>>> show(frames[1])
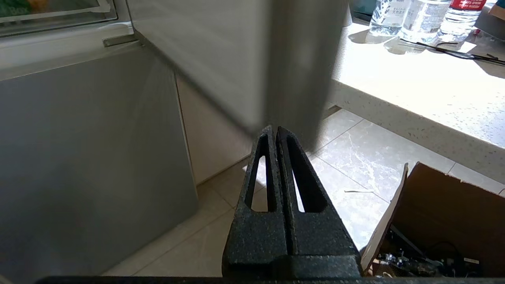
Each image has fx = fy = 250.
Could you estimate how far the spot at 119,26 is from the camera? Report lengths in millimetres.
Estimated at 603 mm.

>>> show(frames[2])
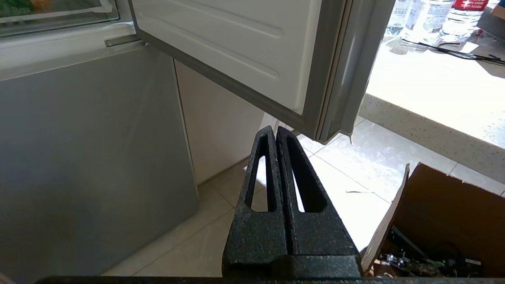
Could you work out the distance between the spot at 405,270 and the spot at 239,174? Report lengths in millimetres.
I get 822 mm.

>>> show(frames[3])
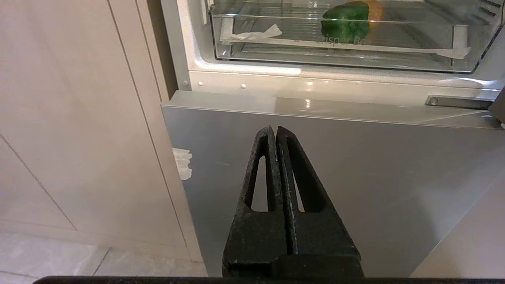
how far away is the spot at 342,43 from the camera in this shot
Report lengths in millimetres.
It's roughly 474 mm from the lens.

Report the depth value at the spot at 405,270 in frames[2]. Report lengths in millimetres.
Roughly 978 mm from the viewpoint.

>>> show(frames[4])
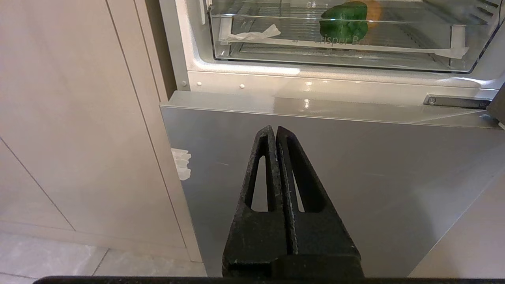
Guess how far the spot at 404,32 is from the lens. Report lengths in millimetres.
Depth: 457 mm.

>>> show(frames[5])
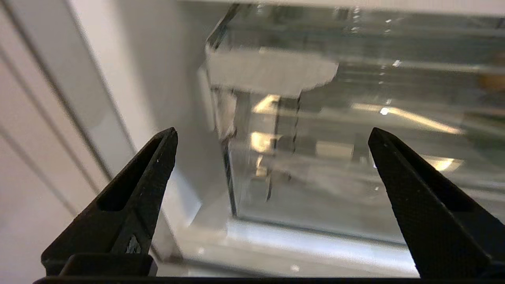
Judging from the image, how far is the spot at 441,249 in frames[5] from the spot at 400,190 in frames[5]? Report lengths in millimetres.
Best guess: 26 mm.

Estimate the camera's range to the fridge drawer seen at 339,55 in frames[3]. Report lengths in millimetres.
It's 479 mm away.

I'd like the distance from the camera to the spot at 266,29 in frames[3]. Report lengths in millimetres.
It's roughly 474 mm from the lens.

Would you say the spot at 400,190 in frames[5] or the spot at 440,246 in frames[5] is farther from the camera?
The spot at 400,190 in frames[5] is more distant.

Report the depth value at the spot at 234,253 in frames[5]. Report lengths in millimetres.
It's roughly 221 mm from the lens.

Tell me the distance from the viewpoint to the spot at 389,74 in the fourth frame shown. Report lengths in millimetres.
Roughly 459 mm.

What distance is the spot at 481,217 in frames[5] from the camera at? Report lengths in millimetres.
Its depth is about 73 mm.

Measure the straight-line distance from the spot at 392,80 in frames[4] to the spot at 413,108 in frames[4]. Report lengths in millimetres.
My estimate is 63 mm.

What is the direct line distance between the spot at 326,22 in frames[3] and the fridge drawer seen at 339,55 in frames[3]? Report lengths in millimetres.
I'd say 64 mm.

